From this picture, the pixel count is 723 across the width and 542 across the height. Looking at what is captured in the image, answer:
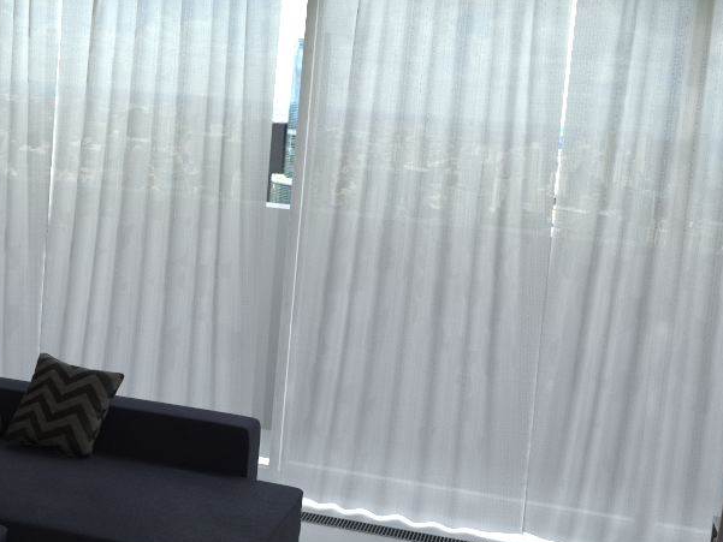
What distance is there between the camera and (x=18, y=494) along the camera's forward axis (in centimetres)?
385

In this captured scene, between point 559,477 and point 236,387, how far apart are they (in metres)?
1.53

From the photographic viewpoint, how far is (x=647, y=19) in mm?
4457

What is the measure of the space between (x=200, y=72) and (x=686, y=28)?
216 cm

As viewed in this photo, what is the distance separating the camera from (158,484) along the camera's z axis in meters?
4.11

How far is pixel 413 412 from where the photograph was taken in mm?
4883

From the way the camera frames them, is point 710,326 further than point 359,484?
No

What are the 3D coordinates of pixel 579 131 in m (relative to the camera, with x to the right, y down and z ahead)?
(0.92, -0.59, 4.55)

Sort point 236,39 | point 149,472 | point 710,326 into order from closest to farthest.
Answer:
point 149,472 < point 710,326 < point 236,39

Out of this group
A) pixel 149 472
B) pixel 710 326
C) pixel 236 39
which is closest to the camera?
pixel 149 472

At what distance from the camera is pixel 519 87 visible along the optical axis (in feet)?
15.0

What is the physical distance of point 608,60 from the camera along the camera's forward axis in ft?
14.9

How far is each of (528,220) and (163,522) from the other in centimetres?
200

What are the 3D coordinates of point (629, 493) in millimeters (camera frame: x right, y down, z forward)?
(1149, 953, 4727)

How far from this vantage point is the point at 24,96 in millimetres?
5107

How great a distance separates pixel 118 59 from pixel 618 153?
7.68 ft

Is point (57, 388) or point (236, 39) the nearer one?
point (57, 388)

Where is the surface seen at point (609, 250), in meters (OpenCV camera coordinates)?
(1.06, -0.09, 4.63)

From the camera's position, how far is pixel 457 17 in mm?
4579

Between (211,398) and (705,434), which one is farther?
(211,398)

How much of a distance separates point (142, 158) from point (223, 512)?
1.87 meters

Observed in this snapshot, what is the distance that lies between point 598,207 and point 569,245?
217 millimetres

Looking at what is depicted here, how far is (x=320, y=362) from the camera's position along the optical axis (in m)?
4.86
